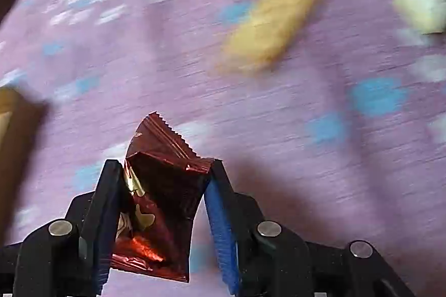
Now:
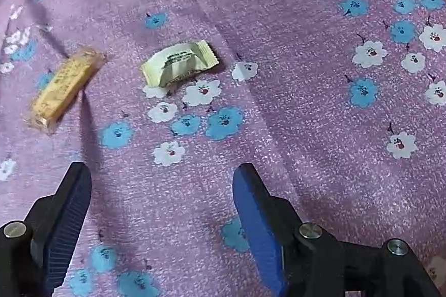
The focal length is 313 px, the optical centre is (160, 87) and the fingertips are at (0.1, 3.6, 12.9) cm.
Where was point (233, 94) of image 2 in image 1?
out of view
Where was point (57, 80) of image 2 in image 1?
[261, 11]
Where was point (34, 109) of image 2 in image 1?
[228, 50]
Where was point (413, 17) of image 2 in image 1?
out of view
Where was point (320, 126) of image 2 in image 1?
out of view
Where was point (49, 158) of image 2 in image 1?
[275, 123]
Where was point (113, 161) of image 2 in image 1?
[380, 136]
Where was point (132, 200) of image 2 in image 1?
[414, 195]
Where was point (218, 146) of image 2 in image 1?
out of view
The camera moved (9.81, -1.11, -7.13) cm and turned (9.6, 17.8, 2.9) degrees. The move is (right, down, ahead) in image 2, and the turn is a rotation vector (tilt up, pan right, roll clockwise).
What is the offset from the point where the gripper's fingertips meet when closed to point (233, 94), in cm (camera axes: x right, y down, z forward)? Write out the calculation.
Match in image 1: out of view, so can't triangulate
Estimated depth ≈ 21.1 cm
Right of the camera = (x - centre x) × depth / focal length = (233 - 160) × 21.1 / 313 = 4.9 cm
Down from the camera = (y - centre y) × depth / focal length = (94 - 87) × 21.1 / 313 = 0.5 cm
From the fingertips = (right, down, depth) - fingertips = (4.9, 0.5, 21.1) - (0.1, 3.6, 12.9) = (4.8, -3.1, 8.2) cm
Would the fingertips close on that exact spot? no
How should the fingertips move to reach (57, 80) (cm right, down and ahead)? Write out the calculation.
Match in image 1: (261, 11)
Lens distortion: too large to triangulate
Estimated depth ≈ 28.2 cm
Right of the camera ≈ -9.7 cm
Down from the camera ≈ -0.7 cm
From the fingertips = (right, down, depth) - fingertips = (-9.7, -0.7, 28.2) - (0.1, 3.6, 12.9) = (-9.8, -4.3, 15.3) cm
Would the fingertips close on that exact spot? no
